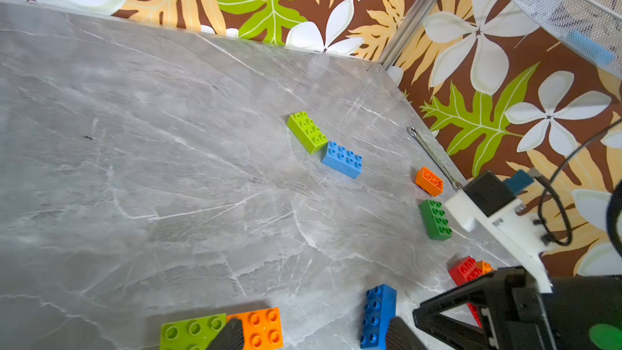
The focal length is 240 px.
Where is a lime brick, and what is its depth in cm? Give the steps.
Pixel: (303, 127)
Opposite edges: (293, 114), (320, 148)
Apparent size = √((320 − 293)² + (148 − 114)²) = 43 px
True size ≈ 6.6 cm
Distance from the camera = focal length × true size / apparent size = 240 × 6.6 / 43 = 36.8 cm
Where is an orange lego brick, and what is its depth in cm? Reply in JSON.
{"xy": [262, 330], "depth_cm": 21.5}
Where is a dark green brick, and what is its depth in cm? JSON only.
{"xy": [439, 231], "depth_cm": 39.8}
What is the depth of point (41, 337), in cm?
17.0
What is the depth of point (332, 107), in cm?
47.3
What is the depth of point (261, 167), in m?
0.326
